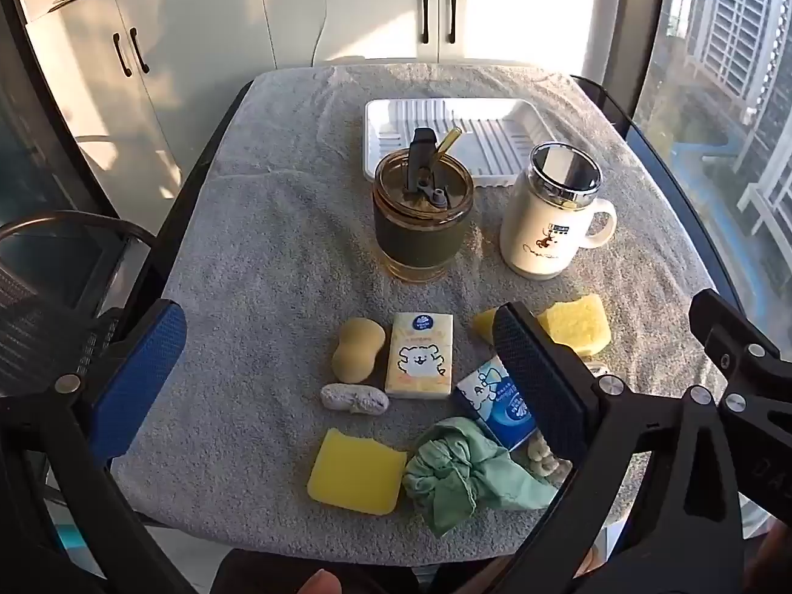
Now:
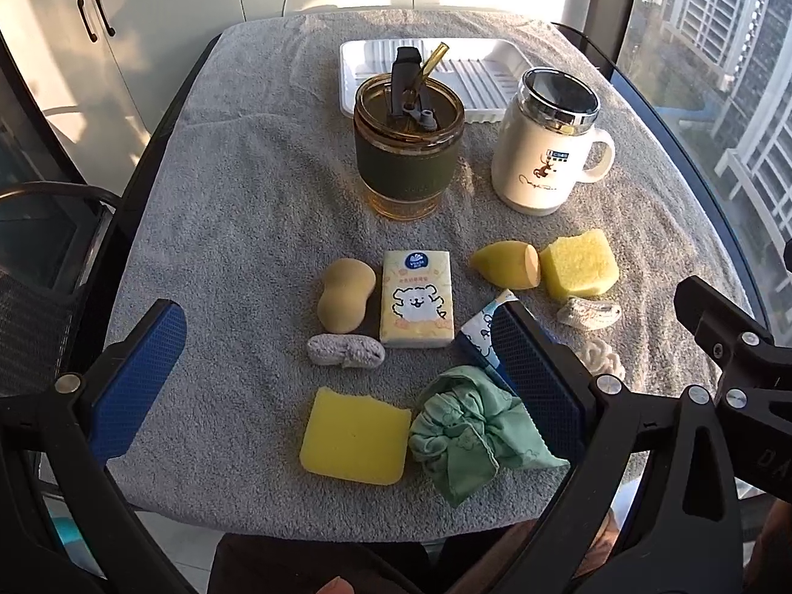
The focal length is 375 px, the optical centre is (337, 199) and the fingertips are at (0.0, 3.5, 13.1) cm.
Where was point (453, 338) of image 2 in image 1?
[450, 393]
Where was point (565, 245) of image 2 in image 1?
[562, 310]
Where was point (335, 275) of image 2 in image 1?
[349, 332]
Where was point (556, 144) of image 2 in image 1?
[558, 219]
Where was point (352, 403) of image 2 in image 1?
[356, 444]
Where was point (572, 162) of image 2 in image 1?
[572, 234]
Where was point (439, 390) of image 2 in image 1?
[432, 437]
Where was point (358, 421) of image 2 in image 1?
[360, 459]
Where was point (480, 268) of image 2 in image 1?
[481, 329]
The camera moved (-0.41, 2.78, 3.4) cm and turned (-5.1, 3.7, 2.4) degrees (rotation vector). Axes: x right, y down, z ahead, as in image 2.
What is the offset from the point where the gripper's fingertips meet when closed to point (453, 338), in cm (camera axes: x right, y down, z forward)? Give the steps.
In image 1: (450, 393)
Lens distortion: too large to triangulate
Depth ≈ 23.9 cm
Right of the camera ≈ 8.1 cm
Down from the camera ≈ 9.7 cm
From the fingertips = (right, down, depth) - fingertips = (8.1, 9.7, 23.9) - (0.0, 3.5, 13.1) = (8.1, 6.2, 10.8) cm
Would the fingertips close on that exact spot? no
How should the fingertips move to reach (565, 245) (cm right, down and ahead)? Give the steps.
In image 1: (562, 310)
Lens distortion: too large to triangulate
Depth ≈ 27.5 cm
Right of the camera ≈ 19.5 cm
Down from the camera ≈ 3.9 cm
From the fingertips = (right, down, depth) - fingertips = (19.5, 3.9, 27.5) - (0.0, 3.5, 13.1) = (19.5, 0.4, 14.4) cm
Would the fingertips close on that exact spot? no
